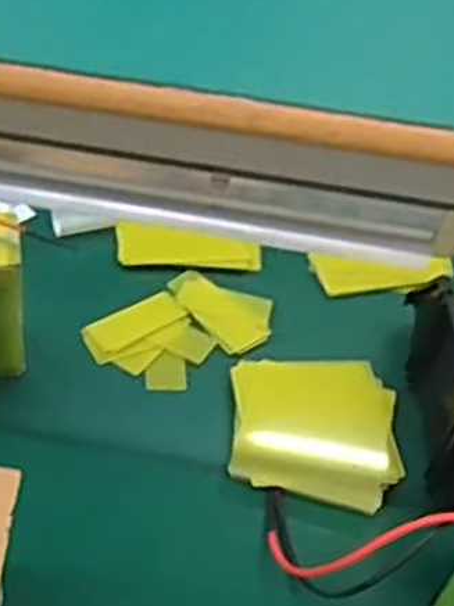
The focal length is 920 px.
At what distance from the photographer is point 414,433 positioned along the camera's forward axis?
0.877 metres

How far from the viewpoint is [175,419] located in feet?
2.789

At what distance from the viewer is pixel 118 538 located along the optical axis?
74.3cm

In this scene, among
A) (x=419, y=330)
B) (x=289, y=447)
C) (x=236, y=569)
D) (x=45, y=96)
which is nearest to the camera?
(x=45, y=96)

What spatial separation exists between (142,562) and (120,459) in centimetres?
10.8

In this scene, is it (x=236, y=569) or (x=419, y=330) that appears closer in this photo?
(x=236, y=569)

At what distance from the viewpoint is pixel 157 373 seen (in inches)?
34.94

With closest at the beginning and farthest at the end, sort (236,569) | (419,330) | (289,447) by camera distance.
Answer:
(236,569), (289,447), (419,330)

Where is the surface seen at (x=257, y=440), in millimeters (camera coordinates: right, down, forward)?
(28, 124, 830)

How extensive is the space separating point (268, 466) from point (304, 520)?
2.25 inches

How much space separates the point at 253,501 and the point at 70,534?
0.164m

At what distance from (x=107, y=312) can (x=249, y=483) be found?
0.800 feet

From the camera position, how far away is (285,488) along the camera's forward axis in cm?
80.2

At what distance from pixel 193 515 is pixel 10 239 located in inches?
11.24

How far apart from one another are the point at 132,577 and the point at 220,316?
304mm

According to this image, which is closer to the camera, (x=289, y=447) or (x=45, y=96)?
(x=45, y=96)

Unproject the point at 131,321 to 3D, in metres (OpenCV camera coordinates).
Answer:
(-0.096, 0.018, 0.923)

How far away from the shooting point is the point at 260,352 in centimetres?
91.9

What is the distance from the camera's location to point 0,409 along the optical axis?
0.825m

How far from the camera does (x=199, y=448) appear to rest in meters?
0.825

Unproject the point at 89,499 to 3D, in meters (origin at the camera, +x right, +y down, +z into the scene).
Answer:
(-0.117, 0.168, 0.768)

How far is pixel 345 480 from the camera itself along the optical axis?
2.653ft
